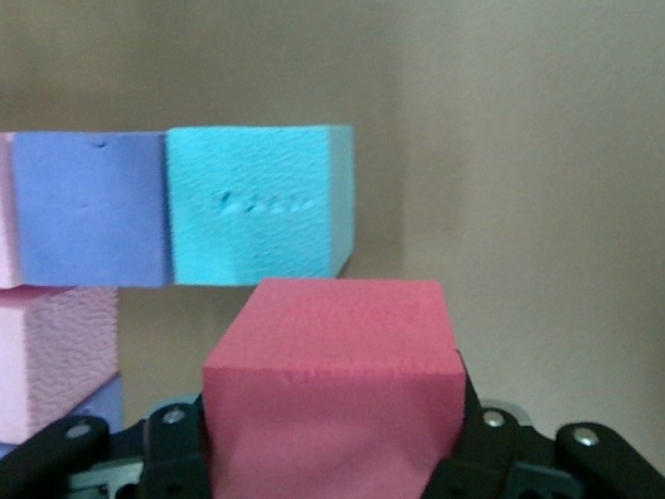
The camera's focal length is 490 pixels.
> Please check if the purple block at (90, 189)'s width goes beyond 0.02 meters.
yep
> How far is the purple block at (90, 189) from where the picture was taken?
0.181 meters
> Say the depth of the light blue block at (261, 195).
0.174 meters
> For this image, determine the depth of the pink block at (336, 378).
0.108 meters
